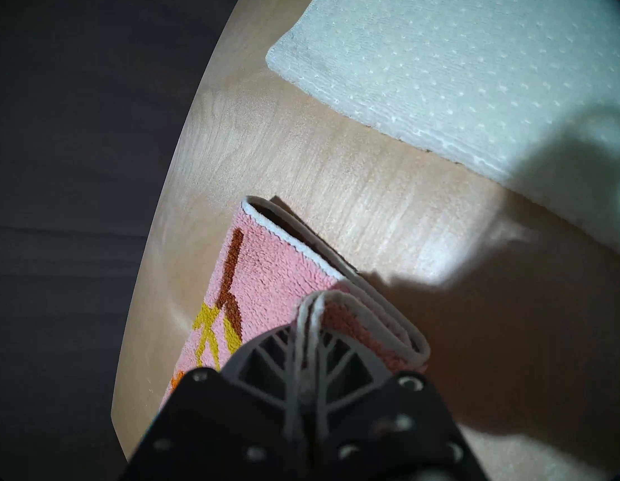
1. Estimate depth: point (x=404, y=27). Answer in cm.
12.6 centimeters
2. please estimate depth for point (x=263, y=194)
Answer in cm.
20.0 centimeters
3. Next: depth of point (x=74, y=298) minus depth of point (x=351, y=81). Answer in cm.
67.9 centimeters
